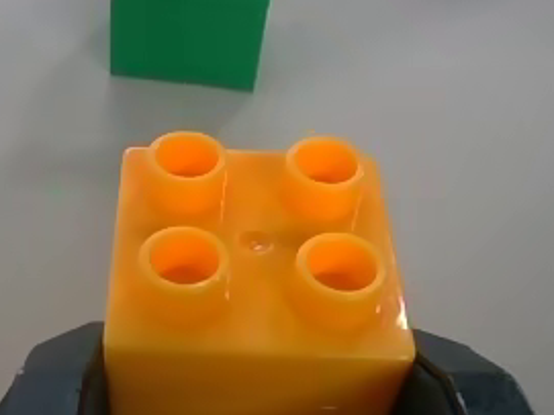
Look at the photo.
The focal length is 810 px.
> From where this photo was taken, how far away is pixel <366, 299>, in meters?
approximately 0.083 m
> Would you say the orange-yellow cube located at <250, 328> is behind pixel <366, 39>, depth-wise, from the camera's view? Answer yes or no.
no
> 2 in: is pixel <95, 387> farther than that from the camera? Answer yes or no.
yes
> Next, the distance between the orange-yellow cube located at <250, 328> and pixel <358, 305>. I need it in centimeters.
approximately 1.1 cm
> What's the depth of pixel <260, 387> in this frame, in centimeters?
approximately 8.6 cm
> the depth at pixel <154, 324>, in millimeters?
approximately 83 mm
